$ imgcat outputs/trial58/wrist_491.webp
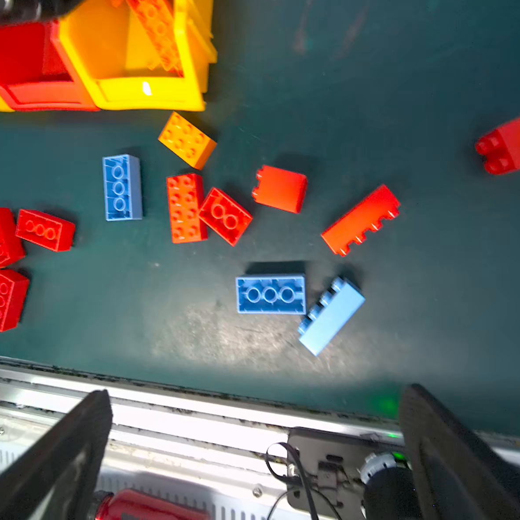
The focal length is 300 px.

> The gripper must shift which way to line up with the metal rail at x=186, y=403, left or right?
Left, I think.
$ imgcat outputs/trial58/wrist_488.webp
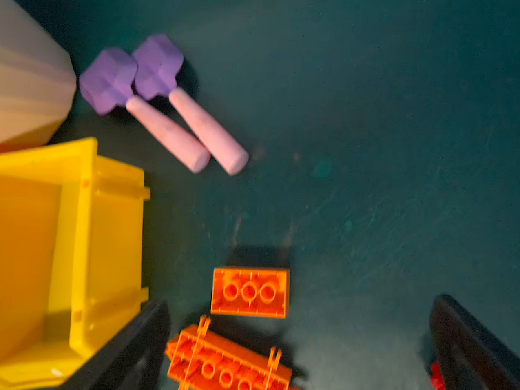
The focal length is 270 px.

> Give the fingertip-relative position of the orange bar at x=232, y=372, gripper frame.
4.4 centimetres left, 15.3 centimetres down and 6.2 centimetres forward.
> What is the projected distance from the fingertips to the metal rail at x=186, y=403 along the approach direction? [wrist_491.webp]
14.9 centimetres in the pointing direction.
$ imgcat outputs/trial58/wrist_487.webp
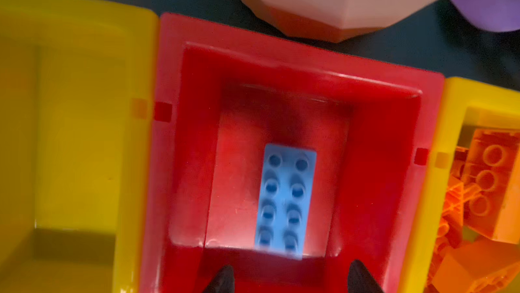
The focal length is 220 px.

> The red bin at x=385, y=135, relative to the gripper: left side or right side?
Right, as far as I can tell.
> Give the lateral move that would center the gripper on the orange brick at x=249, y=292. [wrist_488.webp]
Estimate: 3.2 centimetres left.
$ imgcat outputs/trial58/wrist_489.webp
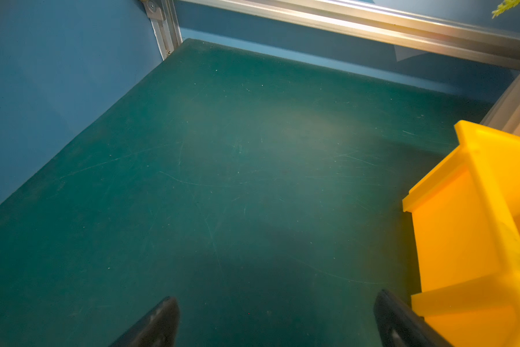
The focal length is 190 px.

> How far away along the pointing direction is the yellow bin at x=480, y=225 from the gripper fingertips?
3.2 centimetres ahead.
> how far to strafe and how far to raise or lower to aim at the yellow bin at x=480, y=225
You'd go 12.6 centimetres right and 1.6 centimetres up.
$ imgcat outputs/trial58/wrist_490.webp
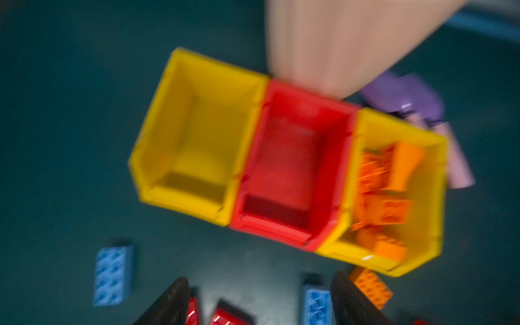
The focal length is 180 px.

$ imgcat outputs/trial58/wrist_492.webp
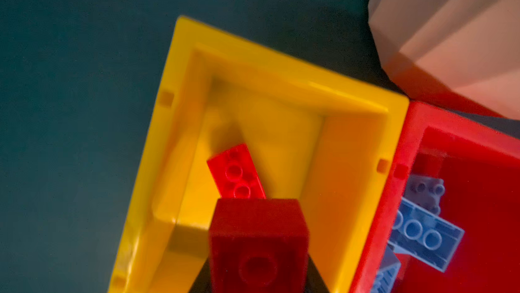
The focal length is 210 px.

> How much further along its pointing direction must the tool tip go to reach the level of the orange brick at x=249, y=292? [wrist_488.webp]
10.1 centimetres along the approach axis.
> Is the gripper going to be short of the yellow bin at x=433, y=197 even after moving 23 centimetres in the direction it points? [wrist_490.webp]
No.
